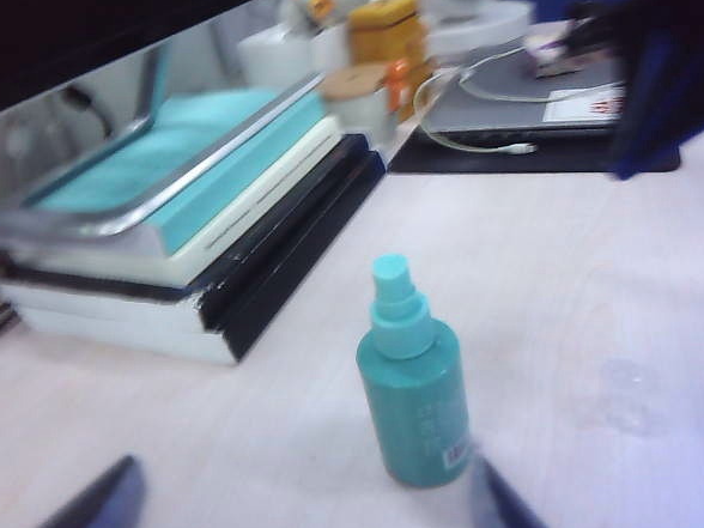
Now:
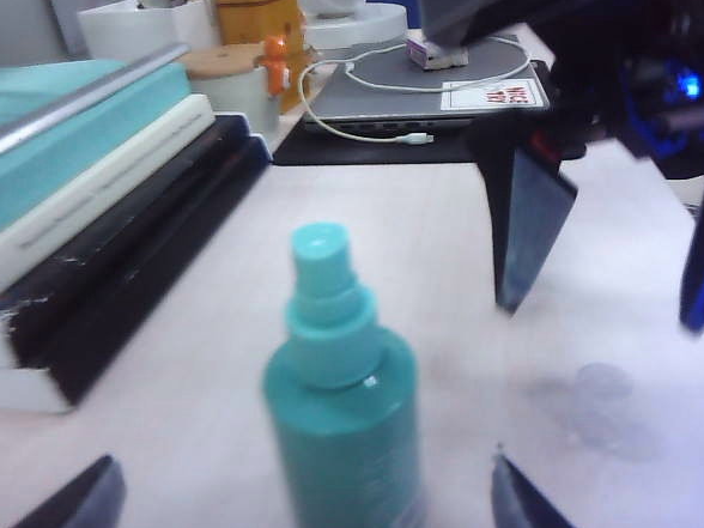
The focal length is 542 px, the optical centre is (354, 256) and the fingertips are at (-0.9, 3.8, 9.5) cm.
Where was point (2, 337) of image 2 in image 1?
[193, 311]
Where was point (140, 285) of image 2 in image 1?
[284, 275]
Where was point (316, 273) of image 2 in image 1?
[388, 286]
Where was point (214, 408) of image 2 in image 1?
[332, 368]
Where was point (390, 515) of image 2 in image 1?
[442, 447]
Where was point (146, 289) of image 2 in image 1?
[288, 277]
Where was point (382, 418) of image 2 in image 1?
[433, 380]
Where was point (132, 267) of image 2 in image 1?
[277, 262]
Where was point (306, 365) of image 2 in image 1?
[383, 344]
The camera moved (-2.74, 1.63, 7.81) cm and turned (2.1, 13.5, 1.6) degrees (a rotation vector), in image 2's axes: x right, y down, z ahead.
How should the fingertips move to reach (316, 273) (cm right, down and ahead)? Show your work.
Same point in image 1: (388, 286)
Lens distortion: small
With the camera's turn undone = (388, 286) rotated by (-2.1, -13.5, -1.6) degrees = (260, 307)
Disparity in x = 260 - 316 = -56 px
Pixels from centre = 260 - 354 = -94 px
Depth = (focal length * move right - pixels from centre * move ahead) / disparity = (542 * (-2.74) - (-94) * 7.81) / (-56) = (-1485.08 - (-734.14)) / (-56) = -750.94 / (-56) = 13.4 cm
Right of the camera = (x - centre x) * depth / focal length = (316 - 354) * 13.4 / 542 = -0.9 cm
Down from the camera = (y - centre y) * depth / focal length = (273 - 256) * 13.4 / 542 = 0.4 cm
From the fingertips = (right, down, depth) - fingertips = (-0.9, 0.4, 13.4) - (-0.9, 3.8, 9.5) = (0.0, -3.4, 3.9) cm
Is that point where the fingertips would close? no
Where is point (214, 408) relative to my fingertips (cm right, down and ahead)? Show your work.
Same point in image 1: (332, 368)
Lens distortion: small, but the shift is too small to rely on once the turn is undone
Estimated depth: about 24.5 cm
Right of the camera = (x - centre x) * depth / focal length = (214 - 354) * 24.5 / 542 = -6.3 cm
Down from the camera = (y - centre y) * depth / focal length = (408 - 256) * 24.5 / 542 = 6.9 cm
From the fingertips = (right, down, depth) - fingertips = (-6.3, 6.9, 24.5) - (-0.9, 3.8, 9.5) = (-5.4, 3.1, 15.0) cm
Is that point where the fingertips would close? no
